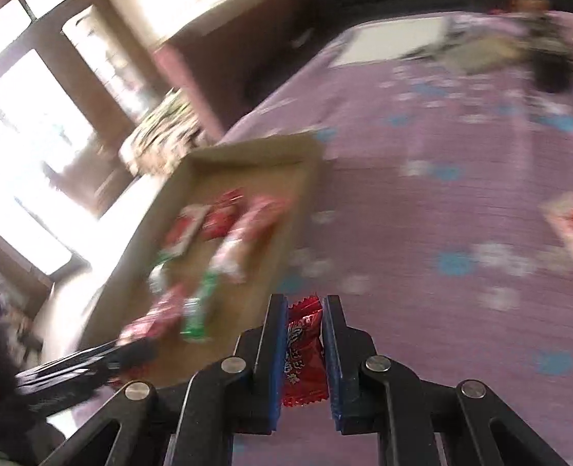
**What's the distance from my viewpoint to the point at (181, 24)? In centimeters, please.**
232.5 centimeters

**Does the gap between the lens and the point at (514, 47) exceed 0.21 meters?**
yes

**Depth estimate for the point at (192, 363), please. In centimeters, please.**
24.5 centimeters

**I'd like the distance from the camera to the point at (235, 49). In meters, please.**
1.282 meters

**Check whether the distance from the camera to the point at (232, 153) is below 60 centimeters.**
yes

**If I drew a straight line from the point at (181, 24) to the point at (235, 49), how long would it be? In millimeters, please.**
1655 millimeters

